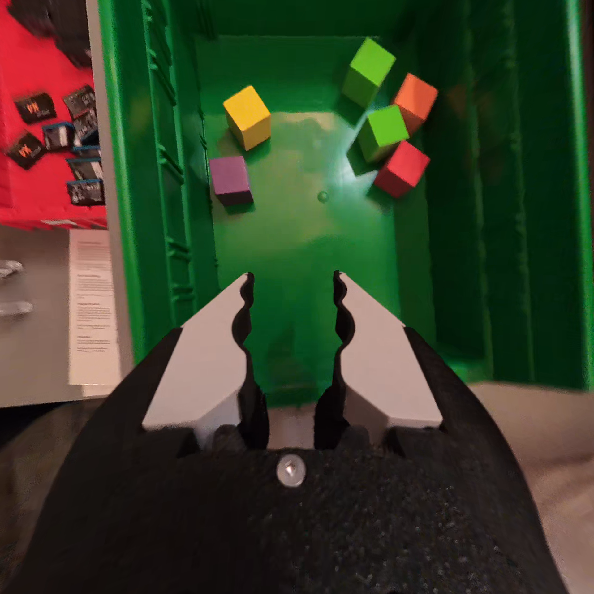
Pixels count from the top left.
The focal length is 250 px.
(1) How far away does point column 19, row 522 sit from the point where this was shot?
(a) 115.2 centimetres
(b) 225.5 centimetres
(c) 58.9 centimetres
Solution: a
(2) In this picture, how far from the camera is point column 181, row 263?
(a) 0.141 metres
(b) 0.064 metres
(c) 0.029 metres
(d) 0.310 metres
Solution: a
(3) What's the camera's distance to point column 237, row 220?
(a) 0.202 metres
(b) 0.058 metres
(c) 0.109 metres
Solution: a
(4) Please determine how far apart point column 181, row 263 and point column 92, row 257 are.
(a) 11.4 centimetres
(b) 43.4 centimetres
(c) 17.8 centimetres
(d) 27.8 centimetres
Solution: b
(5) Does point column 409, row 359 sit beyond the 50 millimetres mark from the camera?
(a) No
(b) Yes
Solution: b
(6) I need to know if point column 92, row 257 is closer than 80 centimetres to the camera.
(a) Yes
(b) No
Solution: a
